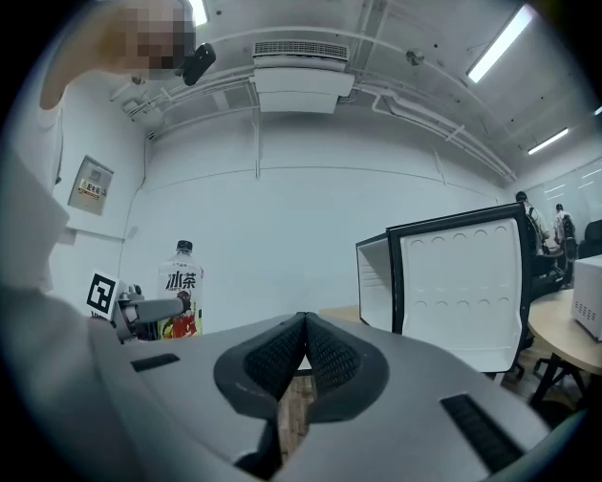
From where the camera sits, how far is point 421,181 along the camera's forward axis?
143.5 cm

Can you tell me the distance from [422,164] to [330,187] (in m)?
1.454

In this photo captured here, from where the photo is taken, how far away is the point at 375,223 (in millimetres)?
1367

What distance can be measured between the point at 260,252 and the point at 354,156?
145.2cm

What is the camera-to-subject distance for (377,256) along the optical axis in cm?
78.3

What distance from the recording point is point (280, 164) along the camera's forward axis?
4.616 ft

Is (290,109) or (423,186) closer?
(290,109)

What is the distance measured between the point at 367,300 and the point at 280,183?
126.5 cm

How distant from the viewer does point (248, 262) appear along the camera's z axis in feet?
4.206

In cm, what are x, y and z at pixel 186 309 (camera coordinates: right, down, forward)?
(-18.6, 11.1, 18.7)

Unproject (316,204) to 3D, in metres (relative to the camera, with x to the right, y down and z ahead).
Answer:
(0.152, -0.357, 1.368)

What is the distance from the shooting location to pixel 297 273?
4.227 ft

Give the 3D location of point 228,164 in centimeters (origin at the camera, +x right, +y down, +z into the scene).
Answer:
(-78.1, -82.8, 136.0)

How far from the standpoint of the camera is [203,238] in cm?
128.5

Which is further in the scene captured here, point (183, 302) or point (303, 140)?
point (303, 140)

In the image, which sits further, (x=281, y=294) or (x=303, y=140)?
(x=303, y=140)

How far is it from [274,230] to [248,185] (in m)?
0.542

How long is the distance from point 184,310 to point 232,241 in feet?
3.961

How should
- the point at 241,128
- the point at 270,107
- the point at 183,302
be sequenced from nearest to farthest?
the point at 183,302 < the point at 270,107 < the point at 241,128

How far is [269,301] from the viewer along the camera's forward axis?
4.100 ft

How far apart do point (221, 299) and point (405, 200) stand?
7.300ft

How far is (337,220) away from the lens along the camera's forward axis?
1.356 meters

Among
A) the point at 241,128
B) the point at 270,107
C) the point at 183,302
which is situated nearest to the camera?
the point at 183,302
